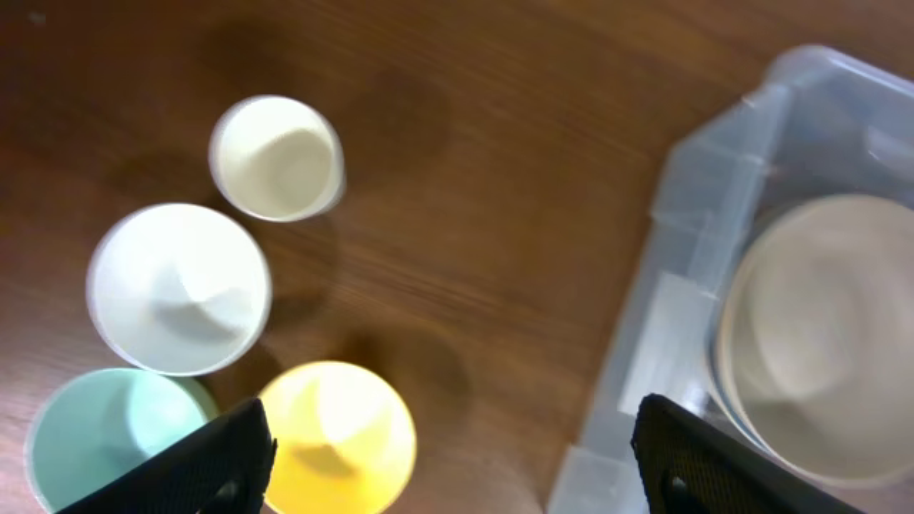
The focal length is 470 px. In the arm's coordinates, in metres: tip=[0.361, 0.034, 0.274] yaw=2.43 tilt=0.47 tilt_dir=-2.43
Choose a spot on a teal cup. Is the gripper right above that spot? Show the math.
Teal cup: pixel (122, 413)
Going straight down, the gripper lands at: (428, 304)
Gap right in the image ≈ -0.240 m
Gap up in the image ≈ -0.088 m
Image right, in the arm's axes = (cos(yaw), sin(yaw)) = (cos(2.43), sin(2.43)) = (-0.757, 0.653)
Image up, in the arm's axes = (-sin(yaw), cos(yaw)) = (-0.653, -0.757)
Move = gap right × image right + gap up × image up = -0.240 × (-0.757, 0.653) + (-0.088) × (-0.653, -0.757) = (0.239, -0.090) m
New position = tip + move = (0.361, 0.034) + (0.239, -0.090) = (0.600, -0.056) m
Length of the move = √(0.239² + (-0.090)²) = 0.255 m
Lined up (within 0.02 m)? 0.255 ≥ 0.02, so no
